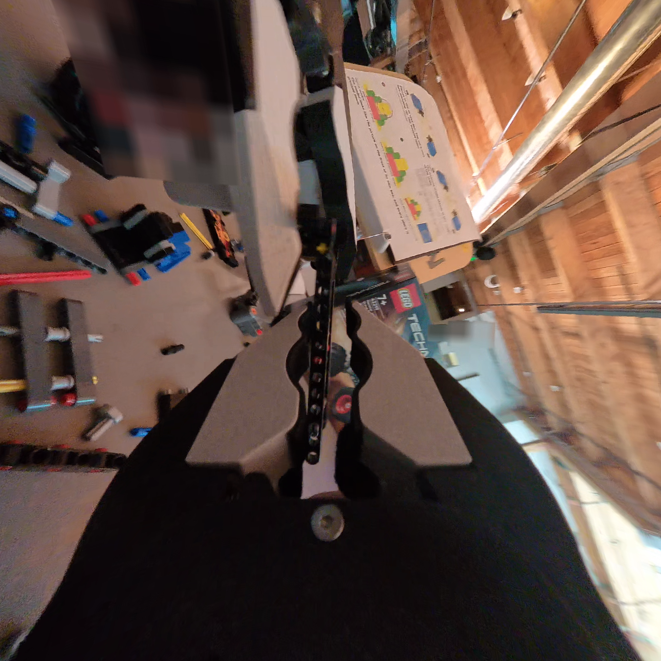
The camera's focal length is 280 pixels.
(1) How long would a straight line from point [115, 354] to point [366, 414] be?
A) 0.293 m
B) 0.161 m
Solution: B) 0.161 m
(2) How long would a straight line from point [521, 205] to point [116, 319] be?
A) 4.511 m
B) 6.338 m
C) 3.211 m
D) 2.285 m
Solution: A) 4.511 m
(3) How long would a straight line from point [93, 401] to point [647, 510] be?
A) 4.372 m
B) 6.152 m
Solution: B) 6.152 m
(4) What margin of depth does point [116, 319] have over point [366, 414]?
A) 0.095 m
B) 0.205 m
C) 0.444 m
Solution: A) 0.095 m
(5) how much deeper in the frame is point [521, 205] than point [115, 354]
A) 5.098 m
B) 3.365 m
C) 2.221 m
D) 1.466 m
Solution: B) 3.365 m
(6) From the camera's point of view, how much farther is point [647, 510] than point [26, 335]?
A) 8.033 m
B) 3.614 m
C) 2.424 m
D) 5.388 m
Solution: B) 3.614 m
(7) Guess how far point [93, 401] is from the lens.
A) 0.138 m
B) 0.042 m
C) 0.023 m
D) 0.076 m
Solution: A) 0.138 m
